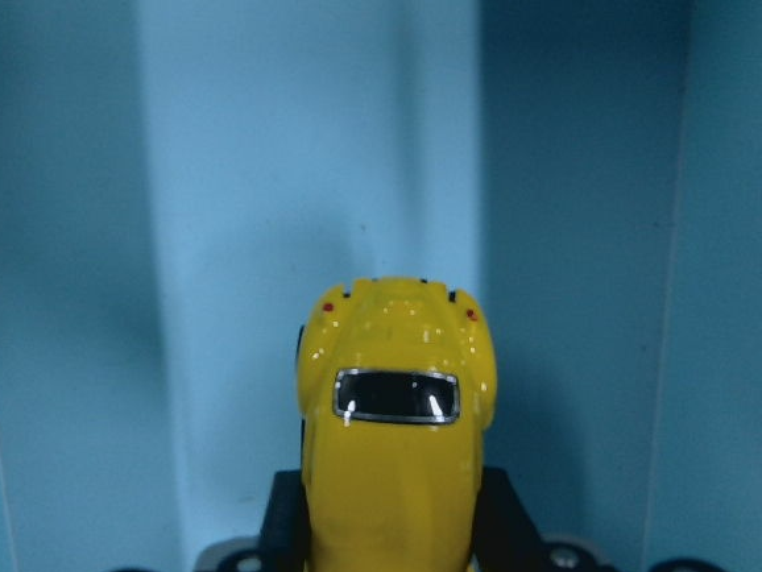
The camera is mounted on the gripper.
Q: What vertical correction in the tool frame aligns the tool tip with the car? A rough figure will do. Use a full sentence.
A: In the tool frame, the car's up/down displacement from the approach line is 32 mm up.
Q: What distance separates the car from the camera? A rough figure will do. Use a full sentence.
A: By my estimate, the car is 133 mm from the camera.
